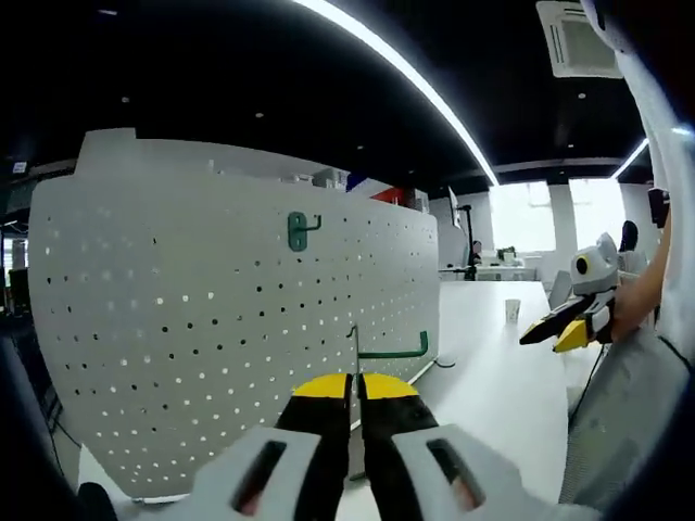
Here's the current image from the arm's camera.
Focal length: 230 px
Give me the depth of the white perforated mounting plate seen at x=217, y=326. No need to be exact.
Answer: 186mm
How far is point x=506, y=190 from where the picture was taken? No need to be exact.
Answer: 4649mm
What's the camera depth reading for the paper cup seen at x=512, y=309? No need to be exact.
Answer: 728mm
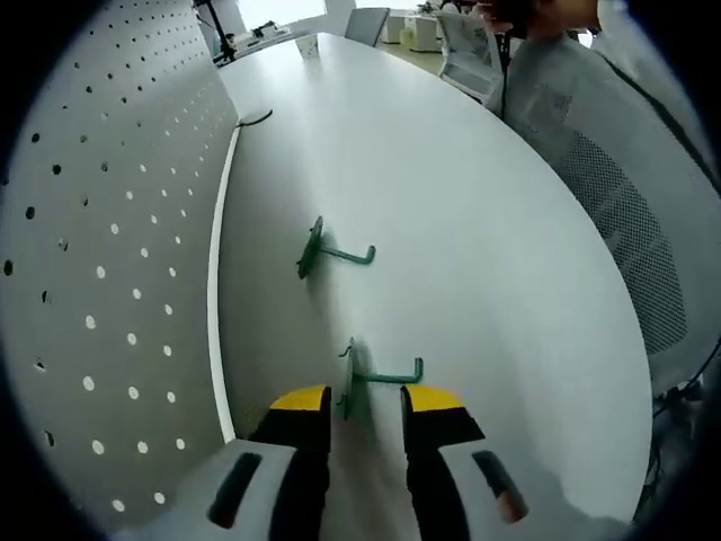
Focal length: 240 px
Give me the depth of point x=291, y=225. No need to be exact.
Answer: 178mm
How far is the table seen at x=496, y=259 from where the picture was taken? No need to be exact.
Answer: 148mm
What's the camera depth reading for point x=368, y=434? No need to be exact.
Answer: 112mm
